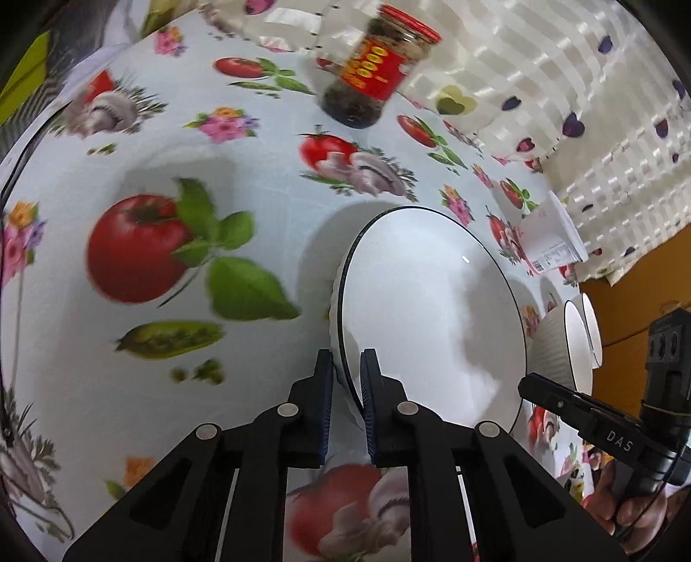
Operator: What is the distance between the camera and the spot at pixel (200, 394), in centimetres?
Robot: 10.2
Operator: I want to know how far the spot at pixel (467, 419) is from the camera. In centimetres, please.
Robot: 15.5
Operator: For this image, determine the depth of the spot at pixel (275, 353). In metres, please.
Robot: 0.126
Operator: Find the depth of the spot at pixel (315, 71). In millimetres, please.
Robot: 269
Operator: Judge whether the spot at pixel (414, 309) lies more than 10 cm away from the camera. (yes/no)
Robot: yes
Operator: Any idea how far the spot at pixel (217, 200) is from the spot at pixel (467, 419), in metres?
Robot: 0.217
